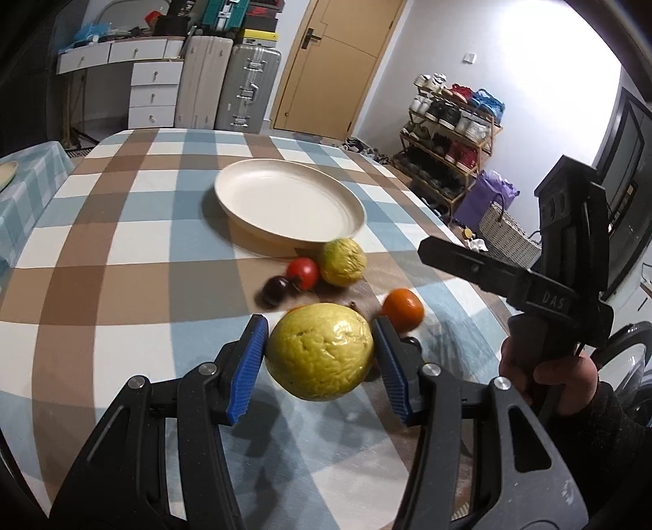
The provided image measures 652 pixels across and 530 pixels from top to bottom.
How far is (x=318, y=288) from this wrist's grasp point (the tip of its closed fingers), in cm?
11.1

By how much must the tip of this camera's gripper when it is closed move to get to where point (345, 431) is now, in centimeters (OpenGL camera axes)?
(1.9, -9.0, -1.4)

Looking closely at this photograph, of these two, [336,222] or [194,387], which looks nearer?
[194,387]

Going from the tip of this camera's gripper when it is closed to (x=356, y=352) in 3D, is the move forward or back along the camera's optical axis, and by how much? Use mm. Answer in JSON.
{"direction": "back", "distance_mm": 32}

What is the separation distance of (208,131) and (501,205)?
1229 millimetres

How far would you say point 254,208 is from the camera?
0.296 meters

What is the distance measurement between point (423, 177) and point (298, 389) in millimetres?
1827

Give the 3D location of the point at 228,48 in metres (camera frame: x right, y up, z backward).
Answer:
(-0.585, 1.329, -1.122)

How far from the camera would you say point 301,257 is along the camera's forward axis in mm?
268

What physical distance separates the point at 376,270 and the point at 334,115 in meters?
2.574

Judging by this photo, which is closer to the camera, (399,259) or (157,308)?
(157,308)

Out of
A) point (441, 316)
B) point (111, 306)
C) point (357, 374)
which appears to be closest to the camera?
point (357, 374)

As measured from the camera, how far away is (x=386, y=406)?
16.7 centimetres

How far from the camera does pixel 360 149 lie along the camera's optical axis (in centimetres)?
231.9

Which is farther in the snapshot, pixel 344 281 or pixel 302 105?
pixel 302 105

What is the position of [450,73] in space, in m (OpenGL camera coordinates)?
(1.113, 1.539, -1.493)

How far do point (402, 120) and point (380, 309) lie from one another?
2.363 metres

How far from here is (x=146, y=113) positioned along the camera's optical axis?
118.2 cm

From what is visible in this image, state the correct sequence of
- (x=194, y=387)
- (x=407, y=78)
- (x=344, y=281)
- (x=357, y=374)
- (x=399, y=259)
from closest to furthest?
(x=194, y=387) < (x=357, y=374) < (x=344, y=281) < (x=399, y=259) < (x=407, y=78)

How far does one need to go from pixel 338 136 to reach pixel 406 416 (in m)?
2.895

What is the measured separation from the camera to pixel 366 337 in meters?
0.105

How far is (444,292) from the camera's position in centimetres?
30.6

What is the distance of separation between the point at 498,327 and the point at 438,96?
1.790 meters

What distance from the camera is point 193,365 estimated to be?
146mm

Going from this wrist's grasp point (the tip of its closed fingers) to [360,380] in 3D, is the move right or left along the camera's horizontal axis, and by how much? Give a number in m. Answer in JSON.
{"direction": "right", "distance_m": 0.019}

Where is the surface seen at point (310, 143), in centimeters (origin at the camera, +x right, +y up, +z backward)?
(-2.2, 28.3, -59.6)

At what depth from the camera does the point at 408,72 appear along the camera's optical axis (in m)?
1.868
